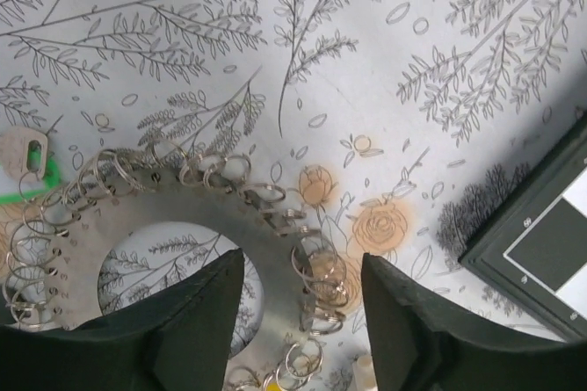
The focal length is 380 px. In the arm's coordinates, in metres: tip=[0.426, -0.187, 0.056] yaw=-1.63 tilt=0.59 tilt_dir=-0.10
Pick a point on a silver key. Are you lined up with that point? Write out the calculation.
Silver key: at (6, 148)
Going straight down, the gripper lands at: (298, 228)
Error right in the image: about -0.136 m
Error up in the image: about 0.040 m
Image right, in the arm's axes = (cos(yaw), sin(yaw)) = (cos(-1.63), sin(-1.63)) = (-0.059, -0.998)
Image up, in the arm's axes = (-sin(yaw), cos(yaw)) = (0.998, -0.059)
Move = error right * image right + error up * image up = -0.136 * (-0.059, -0.998) + 0.040 * (0.998, -0.059) = (0.048, 0.133) m
Goal = tip + move = (0.426, -0.187) + (0.048, 0.133) = (0.474, -0.054) m
Length of the move = sqrt(0.048^2 + 0.133^2) = 0.141 m
Lined up (within 0.02 m)? 0.141 >= 0.02, so no
